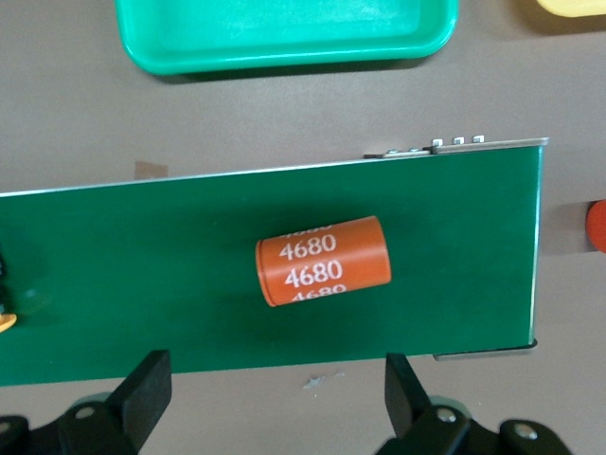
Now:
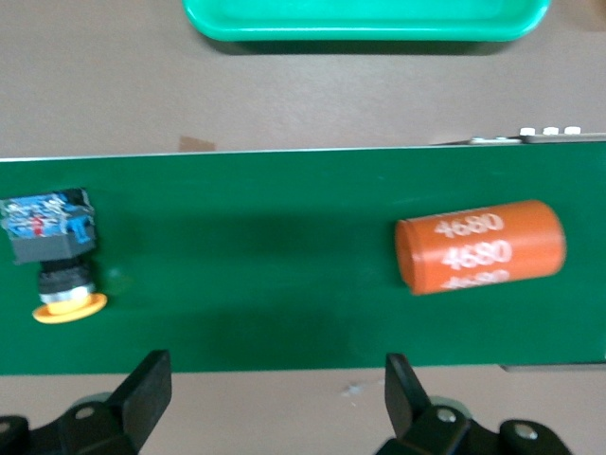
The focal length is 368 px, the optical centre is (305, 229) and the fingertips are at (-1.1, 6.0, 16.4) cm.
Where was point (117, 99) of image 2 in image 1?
[75, 131]
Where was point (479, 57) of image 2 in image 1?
[403, 70]
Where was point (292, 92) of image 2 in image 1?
[232, 114]
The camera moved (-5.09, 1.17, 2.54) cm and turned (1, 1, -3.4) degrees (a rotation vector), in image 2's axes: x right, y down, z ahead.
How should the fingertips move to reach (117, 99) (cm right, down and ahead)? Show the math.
Match in image 1: (75, 131)
Lens distortion: small
With the camera's turn undone = (75, 131) rotated by (-1, -1, 3.4) degrees = (73, 123)
Shift in x = 73 - 117 = -44 px
Pixels from centre = 73 - 305 = -232 px
Depth = (focal length × move right - pixels from centre × move ahead) / shift = (368 × (-5.09) - (-232) × 2.54) / (-44) = (-1873.12 - (-589.28)) / (-44) = -1283.84 / (-44) = 29.2 cm
Right of the camera ≈ -15.1 cm
Down from the camera ≈ -10.4 cm
Offset = (right, down, depth) - fingertips = (-15.1, -10.4, 29.2) - (-1.1, 6.0, 16.4) = (-14.0, -16.4, 12.8) cm
Between the fingers? no
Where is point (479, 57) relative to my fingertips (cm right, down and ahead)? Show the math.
Match in image 1: (403, 70)
Lens distortion: small
With the camera's turn undone = (403, 70) rotated by (-1, -1, 3.4) degrees = (404, 84)
Shift in x = 404 - 479 = -75 px
Pixels from centre = 404 - 305 = 99 px
Depth = (focal length × move right - pixels from centre × move ahead) / shift = (368 × (-5.09) - 99 × 2.54) / (-75) = (-1873.12 - 251.46) / (-75) = -2124.58 / (-75) = 28.3 cm
Right of the camera ≈ 13.6 cm
Down from the camera ≈ -13.4 cm
Offset = (right, down, depth) - fingertips = (13.6, -13.4, 28.3) - (-1.1, 6.0, 16.4) = (14.7, -19.4, 11.9) cm
Between the fingers? no
